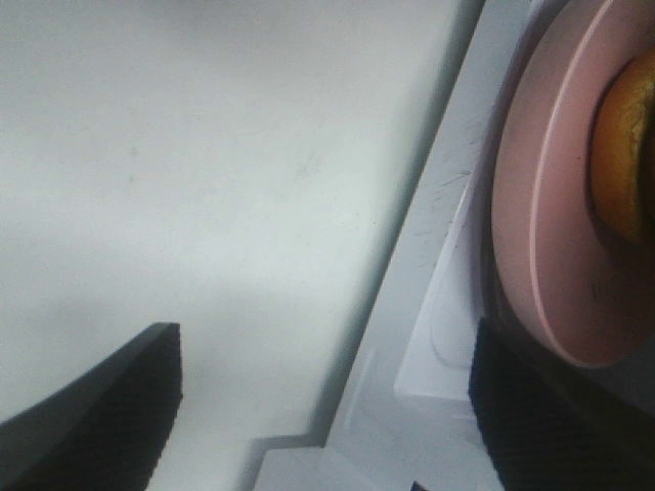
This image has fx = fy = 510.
[request] Gripper needs to face the burger. What's the shift across and up/down?
[reply] Right 155 millimetres, up 17 millimetres.
[request] How much approach distance remains between the fingertips and the burger?
[reply] 153 millimetres.
